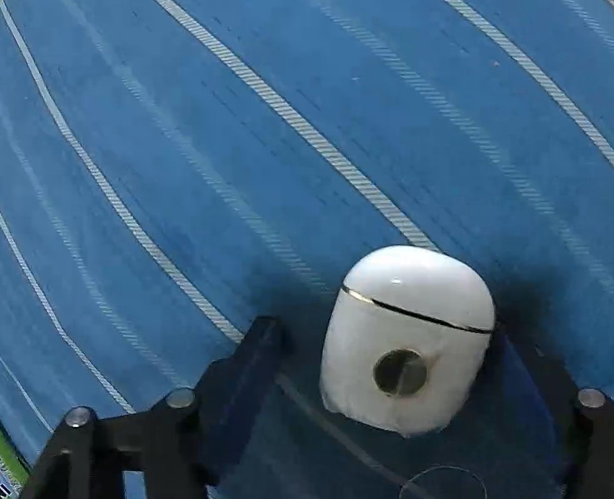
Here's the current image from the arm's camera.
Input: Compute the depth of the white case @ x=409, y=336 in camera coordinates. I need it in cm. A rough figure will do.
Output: 10 cm
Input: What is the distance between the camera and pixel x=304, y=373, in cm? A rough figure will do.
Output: 12 cm
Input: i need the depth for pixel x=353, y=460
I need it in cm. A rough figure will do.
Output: 12 cm
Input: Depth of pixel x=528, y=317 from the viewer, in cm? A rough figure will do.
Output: 10 cm
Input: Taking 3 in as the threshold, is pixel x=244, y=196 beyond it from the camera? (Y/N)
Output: Y
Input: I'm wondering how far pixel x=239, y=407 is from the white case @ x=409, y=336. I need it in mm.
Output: 49 mm
